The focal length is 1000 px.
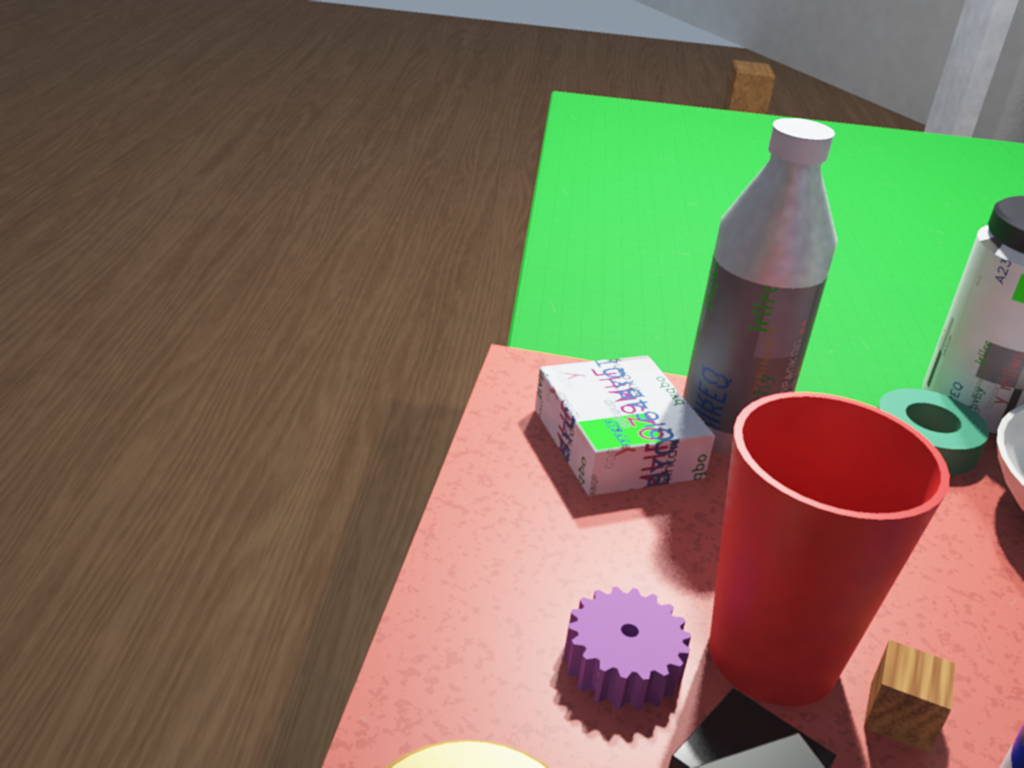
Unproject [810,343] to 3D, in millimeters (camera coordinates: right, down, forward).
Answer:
(209, -28, 697)

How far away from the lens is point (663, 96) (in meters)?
3.860

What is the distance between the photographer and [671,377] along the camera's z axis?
0.637 m

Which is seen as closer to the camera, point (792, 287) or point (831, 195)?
point (792, 287)

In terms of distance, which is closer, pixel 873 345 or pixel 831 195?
pixel 873 345

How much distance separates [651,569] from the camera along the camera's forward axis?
0.485 metres

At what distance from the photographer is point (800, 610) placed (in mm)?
384

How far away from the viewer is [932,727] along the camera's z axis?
0.400 m

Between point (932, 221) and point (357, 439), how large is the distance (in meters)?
1.160

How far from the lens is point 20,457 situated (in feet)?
5.582

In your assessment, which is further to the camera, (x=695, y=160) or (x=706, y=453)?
(x=695, y=160)

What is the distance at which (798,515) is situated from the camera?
0.358 m

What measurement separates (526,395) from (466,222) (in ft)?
7.010

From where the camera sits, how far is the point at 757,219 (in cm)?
50.5

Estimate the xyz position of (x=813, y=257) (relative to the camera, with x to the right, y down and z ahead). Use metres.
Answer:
(0.153, -0.064, 0.505)

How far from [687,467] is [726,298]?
0.093 meters

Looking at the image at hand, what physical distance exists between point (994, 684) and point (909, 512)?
5.63 inches

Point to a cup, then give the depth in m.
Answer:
(811, 551), 0.365 m
